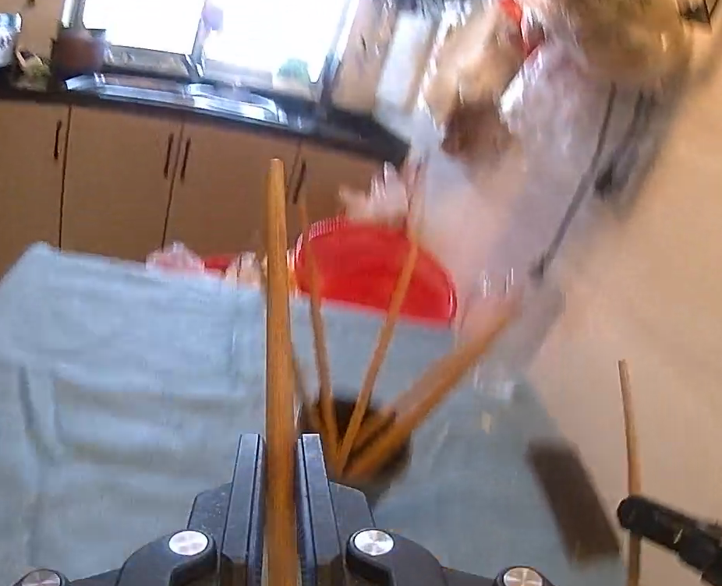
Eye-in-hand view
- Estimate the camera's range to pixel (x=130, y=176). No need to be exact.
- 1.35 meters.
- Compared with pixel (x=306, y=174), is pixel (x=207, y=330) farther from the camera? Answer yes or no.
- No.
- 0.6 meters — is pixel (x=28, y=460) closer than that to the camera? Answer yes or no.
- Yes.
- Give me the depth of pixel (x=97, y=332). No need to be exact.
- 0.43 meters.
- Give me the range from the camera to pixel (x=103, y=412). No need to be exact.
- 0.35 meters.
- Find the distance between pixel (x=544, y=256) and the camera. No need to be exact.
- 0.82 meters.
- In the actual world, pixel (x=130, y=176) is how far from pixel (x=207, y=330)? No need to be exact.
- 1.08 meters.
